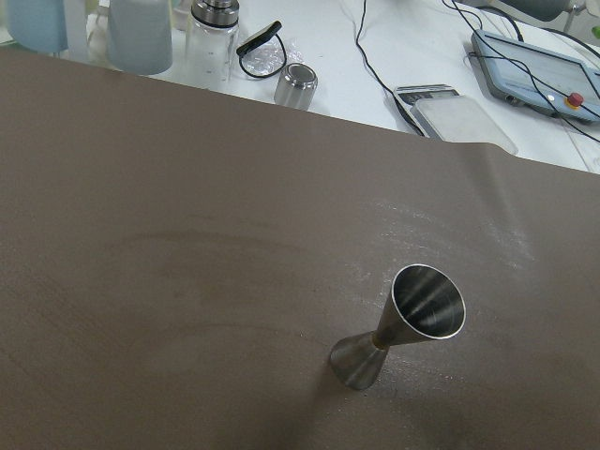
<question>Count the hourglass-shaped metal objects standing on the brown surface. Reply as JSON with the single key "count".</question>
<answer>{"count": 1}</answer>
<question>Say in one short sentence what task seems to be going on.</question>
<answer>The robot may be about to pick up the metal jigger from the brown mat, though no action is visible yet.</answer>
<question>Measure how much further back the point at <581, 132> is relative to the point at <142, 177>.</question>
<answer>~506 mm.</answer>
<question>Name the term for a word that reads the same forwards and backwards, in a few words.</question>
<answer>A palindrome</answer>
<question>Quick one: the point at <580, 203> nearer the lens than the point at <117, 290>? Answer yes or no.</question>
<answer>No.</answer>
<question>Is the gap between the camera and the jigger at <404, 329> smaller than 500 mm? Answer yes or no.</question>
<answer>Yes.</answer>
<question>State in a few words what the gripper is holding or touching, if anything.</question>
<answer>Nothing visible; no gripper in view.</answer>
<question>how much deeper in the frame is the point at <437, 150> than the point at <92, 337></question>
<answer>~237 mm.</answer>
